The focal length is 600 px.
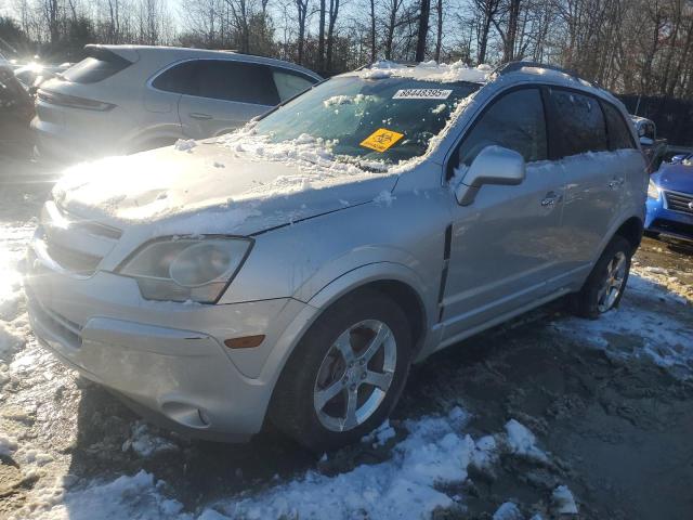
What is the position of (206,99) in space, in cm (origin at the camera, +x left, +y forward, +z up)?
(157, 672, 180)

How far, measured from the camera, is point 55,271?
2.49m

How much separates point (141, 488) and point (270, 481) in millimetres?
516

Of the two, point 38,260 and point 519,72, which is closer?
point 38,260

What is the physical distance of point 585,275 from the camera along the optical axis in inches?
175

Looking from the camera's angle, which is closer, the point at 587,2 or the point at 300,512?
the point at 300,512

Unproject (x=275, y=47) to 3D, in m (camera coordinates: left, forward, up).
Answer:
(3.92, 33.09, 11.75)

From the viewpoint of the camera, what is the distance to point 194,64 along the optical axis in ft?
22.2

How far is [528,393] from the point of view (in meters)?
3.49

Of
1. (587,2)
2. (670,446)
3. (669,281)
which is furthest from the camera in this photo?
(587,2)

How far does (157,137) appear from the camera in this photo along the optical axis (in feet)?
21.1

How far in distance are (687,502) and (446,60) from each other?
26295 millimetres

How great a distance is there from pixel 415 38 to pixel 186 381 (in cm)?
2573

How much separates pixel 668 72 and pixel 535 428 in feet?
103

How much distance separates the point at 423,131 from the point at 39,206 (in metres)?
5.23

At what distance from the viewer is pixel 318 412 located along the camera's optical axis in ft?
8.40

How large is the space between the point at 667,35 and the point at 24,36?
39.5 metres

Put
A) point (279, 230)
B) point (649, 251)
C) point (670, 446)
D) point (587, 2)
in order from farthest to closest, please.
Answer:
point (587, 2)
point (649, 251)
point (670, 446)
point (279, 230)

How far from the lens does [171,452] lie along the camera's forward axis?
2641 mm

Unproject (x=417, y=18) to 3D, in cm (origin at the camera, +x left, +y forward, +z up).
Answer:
(-256, 2162, 870)

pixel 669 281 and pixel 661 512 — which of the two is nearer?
pixel 661 512

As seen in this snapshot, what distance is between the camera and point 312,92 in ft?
13.7

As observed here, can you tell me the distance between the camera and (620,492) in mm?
2711
